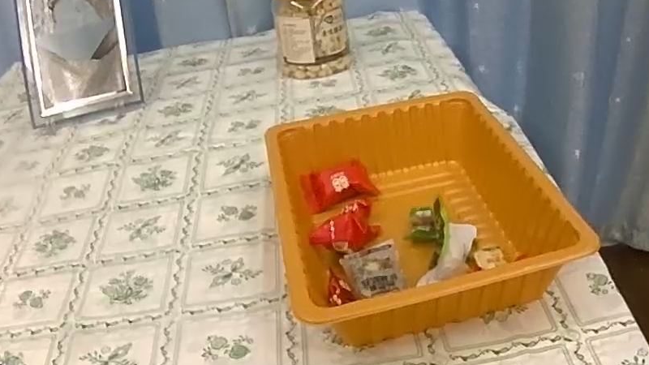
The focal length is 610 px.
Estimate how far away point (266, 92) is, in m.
0.787
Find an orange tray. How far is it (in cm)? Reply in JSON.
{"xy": [551, 201], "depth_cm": 45.9}
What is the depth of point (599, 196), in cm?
150.5
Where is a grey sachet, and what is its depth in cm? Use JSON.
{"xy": [372, 270], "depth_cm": 47.3}
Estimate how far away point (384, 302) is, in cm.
38.8
